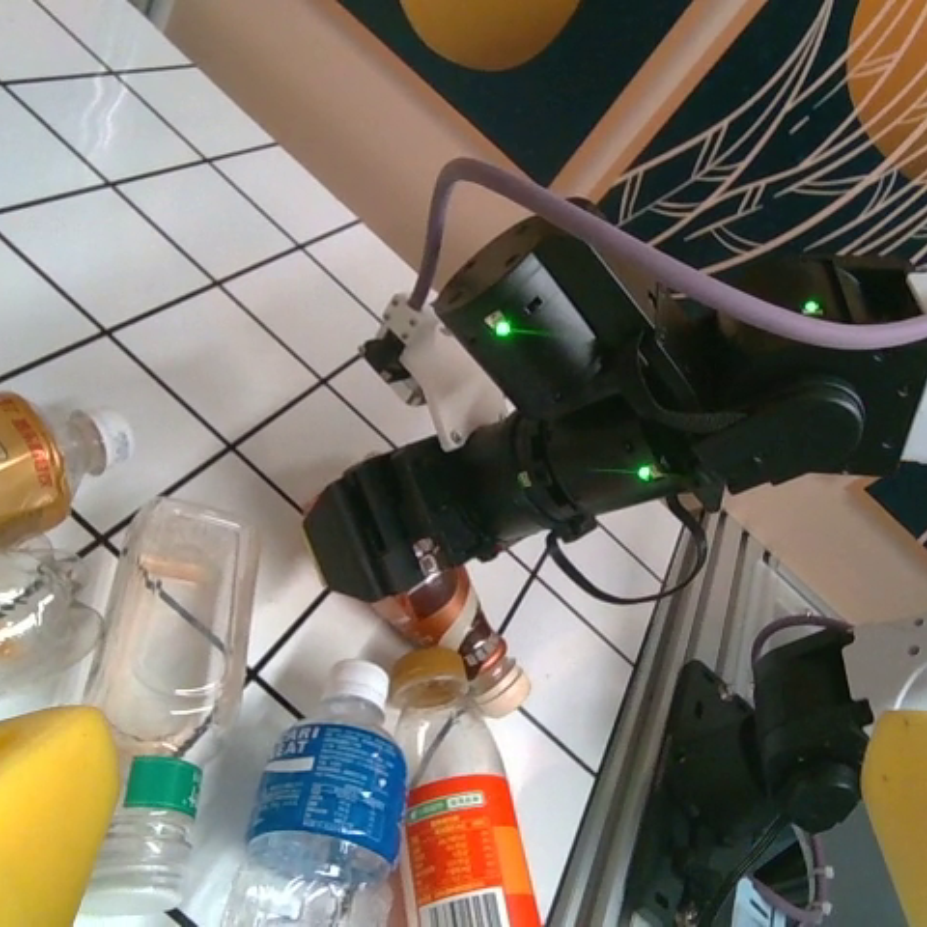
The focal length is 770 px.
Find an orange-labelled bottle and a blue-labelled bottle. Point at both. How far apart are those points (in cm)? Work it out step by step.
Orange-labelled bottle: pixel (464, 854), depth ≈ 32.7 cm
Blue-labelled bottle: pixel (331, 802), depth ≈ 30.3 cm
Gap in the image plane ≈ 6.2 cm
Depth gap = 32.7 − 30.3 = 2.4 cm
Total distance = √(gap in the image plane² + depth gap²) = √(6.2² + 2.4²) = 6.6 cm
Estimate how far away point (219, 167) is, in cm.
60.7
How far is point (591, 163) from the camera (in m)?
0.644
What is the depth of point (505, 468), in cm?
33.8
